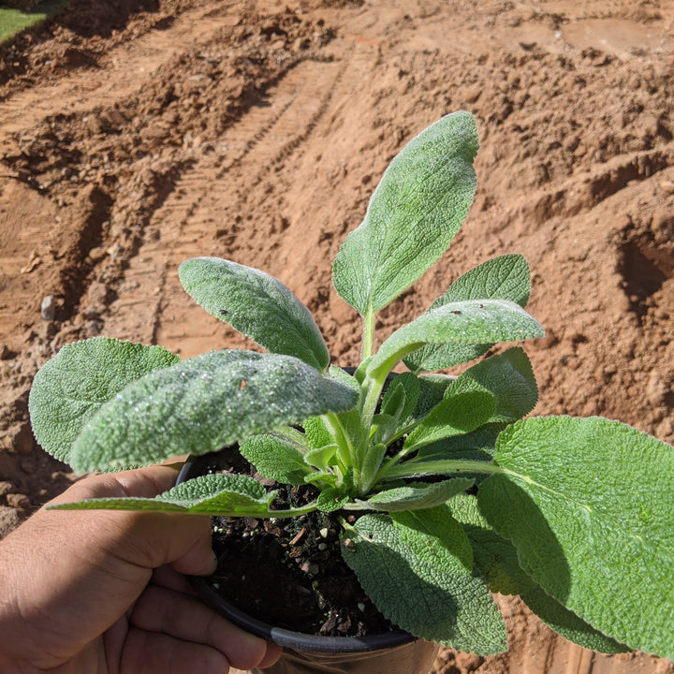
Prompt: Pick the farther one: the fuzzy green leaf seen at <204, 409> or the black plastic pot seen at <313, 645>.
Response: The black plastic pot

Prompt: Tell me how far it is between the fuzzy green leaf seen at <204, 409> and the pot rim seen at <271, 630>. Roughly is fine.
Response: Approximately 158 mm

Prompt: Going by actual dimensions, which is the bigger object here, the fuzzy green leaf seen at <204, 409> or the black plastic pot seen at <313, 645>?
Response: The black plastic pot

